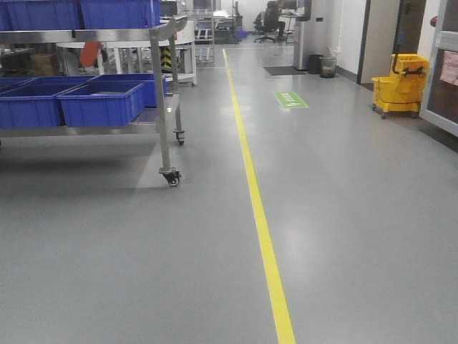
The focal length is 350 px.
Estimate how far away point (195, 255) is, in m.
1.522
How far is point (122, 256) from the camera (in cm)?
154.4
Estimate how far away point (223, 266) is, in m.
1.449
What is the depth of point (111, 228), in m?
1.752
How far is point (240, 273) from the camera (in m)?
1.397
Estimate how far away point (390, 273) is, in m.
1.378
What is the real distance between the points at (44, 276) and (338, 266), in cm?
120.9
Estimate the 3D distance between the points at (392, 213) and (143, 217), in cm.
126.4
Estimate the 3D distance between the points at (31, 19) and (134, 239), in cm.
128.5
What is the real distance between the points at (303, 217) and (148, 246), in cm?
77.6
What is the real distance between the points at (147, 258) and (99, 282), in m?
0.209
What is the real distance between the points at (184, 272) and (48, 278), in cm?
55.5
